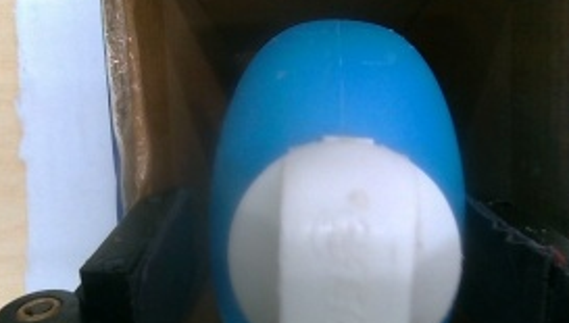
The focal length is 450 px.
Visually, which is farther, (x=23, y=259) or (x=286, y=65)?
(x=23, y=259)

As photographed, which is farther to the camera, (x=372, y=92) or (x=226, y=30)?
(x=226, y=30)

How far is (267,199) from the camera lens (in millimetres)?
66

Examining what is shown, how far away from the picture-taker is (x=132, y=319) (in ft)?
0.211

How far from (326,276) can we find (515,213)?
4.4 cm

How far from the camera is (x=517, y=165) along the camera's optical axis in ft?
0.318

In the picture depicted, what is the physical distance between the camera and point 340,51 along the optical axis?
85 mm

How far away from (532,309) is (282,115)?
0.051 m

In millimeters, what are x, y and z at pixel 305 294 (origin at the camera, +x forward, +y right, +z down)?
(60, 3, 18)

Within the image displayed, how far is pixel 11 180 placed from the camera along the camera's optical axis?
0.888ft

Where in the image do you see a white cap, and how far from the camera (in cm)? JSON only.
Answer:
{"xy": [340, 219], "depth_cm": 6.1}

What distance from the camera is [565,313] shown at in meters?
0.066

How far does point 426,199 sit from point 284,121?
0.027 meters

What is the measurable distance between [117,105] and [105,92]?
0.176 metres

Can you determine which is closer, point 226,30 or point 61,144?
point 226,30

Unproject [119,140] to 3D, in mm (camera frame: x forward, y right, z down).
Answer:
(95, -35, -4)

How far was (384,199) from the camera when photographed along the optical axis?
6.3cm

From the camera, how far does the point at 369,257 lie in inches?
2.37
